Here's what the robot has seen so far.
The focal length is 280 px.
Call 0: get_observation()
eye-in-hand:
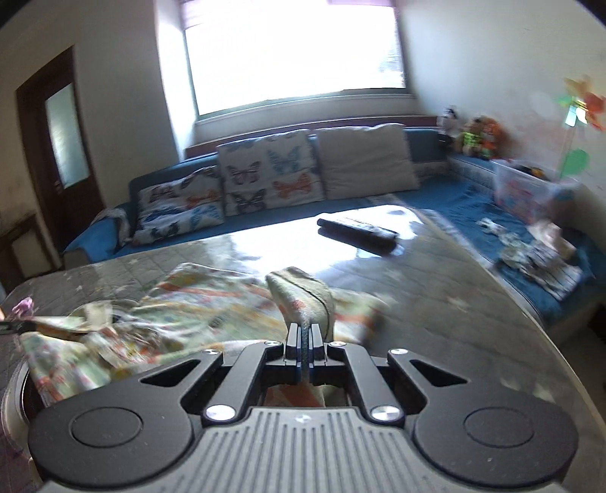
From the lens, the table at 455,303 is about two hundred ninety-four millimetres away.
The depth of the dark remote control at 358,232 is four hundred sixty-five millimetres.
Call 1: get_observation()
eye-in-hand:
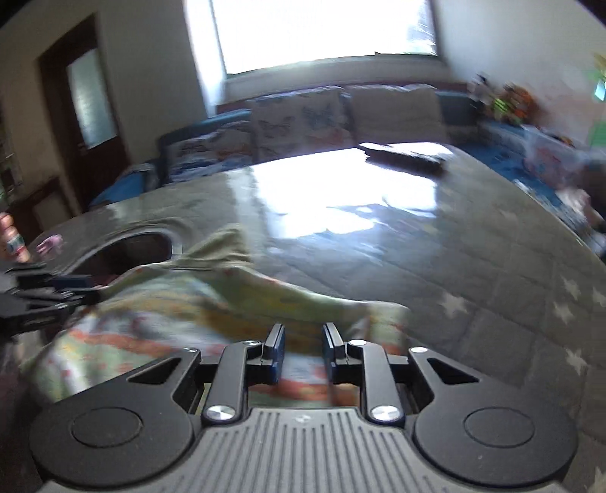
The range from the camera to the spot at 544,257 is two hundred one millimetres.
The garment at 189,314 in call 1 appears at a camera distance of one hundred eighty-four millimetres.
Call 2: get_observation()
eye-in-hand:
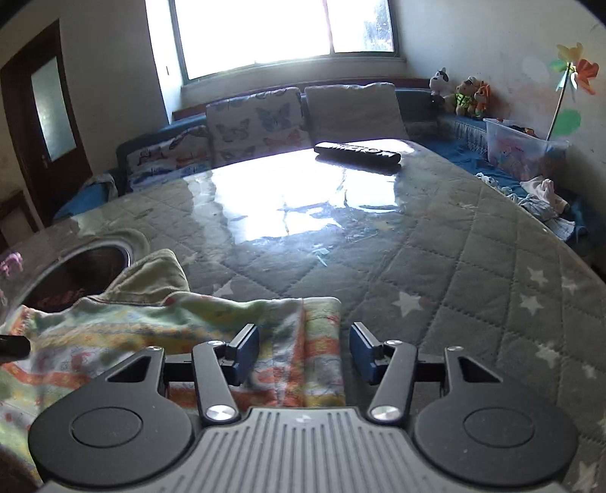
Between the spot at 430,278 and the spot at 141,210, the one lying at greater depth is the spot at 141,210.
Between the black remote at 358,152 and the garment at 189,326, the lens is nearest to the garment.
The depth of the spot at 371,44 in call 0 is two thousand fifty-five millimetres.
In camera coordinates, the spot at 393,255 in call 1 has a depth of two hundred forty-six millimetres.
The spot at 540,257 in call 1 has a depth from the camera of two hundred one millimetres.
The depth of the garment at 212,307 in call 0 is three hundred forty-five millimetres.
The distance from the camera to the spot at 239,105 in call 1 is one thousand eight hundred seventy-nine millimetres.
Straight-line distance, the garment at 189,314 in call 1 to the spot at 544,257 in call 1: three hundred twenty millimetres.
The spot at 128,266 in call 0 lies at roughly five hundred twenty-one millimetres from the camera.
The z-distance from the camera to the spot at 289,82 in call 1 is two thousand one hundred six millimetres.
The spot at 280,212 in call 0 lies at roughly one thousand six hundred nineteen millimetres from the camera.
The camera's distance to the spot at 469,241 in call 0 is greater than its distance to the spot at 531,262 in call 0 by two hundred forty-six millimetres.
